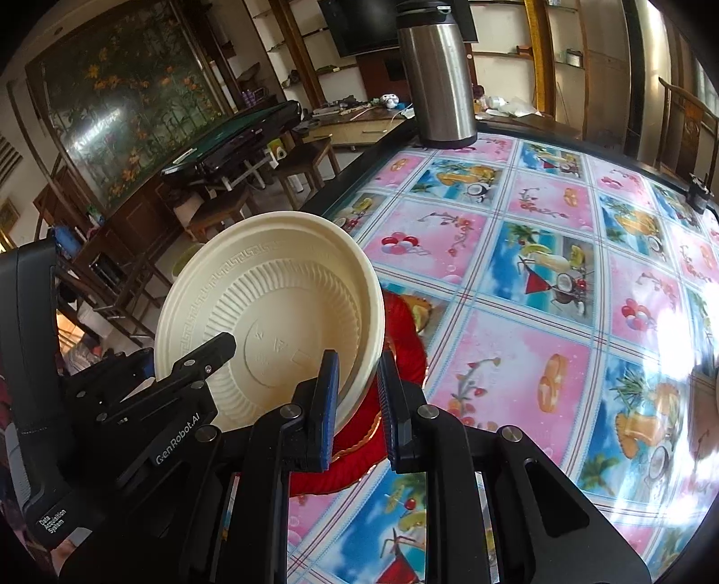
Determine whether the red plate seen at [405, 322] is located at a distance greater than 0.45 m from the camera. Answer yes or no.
No
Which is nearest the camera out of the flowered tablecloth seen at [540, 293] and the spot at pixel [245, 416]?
The spot at pixel [245, 416]
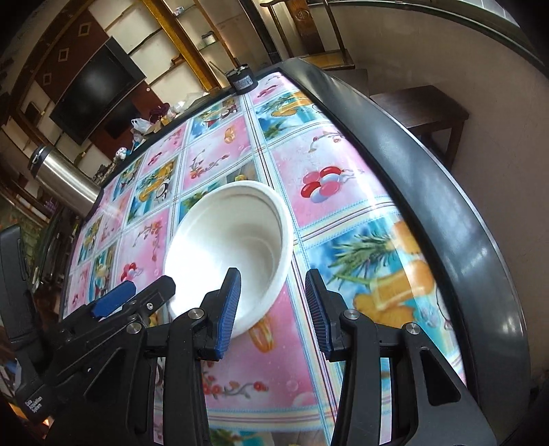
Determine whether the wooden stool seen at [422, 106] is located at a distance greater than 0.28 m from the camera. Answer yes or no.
Yes
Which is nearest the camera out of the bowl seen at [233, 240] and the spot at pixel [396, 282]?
The spot at pixel [396, 282]
